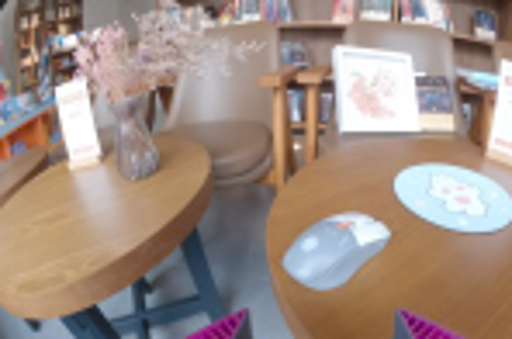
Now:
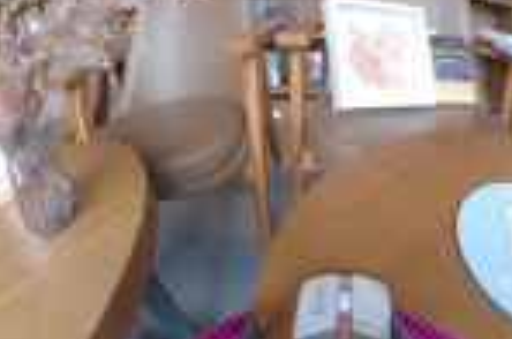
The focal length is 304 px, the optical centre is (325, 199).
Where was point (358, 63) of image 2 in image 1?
[357, 98]
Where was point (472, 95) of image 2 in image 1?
[451, 123]
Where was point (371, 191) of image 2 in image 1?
[347, 164]
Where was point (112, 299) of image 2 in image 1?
[189, 201]
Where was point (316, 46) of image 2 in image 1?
[327, 88]
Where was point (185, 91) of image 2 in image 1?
[223, 115]
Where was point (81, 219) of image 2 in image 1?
[162, 172]
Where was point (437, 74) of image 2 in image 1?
[422, 107]
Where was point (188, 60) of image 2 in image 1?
[227, 90]
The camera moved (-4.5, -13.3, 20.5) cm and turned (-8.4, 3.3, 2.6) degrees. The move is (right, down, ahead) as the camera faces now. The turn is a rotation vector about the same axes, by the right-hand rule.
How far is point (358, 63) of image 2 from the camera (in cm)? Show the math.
Same point in image 1: (357, 98)
Lens distortion: too large to triangulate
Depth ≈ 67.0 cm
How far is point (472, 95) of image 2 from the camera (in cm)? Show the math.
Same point in image 1: (451, 123)
Lens distortion: too large to triangulate
Depth ≈ 76.6 cm
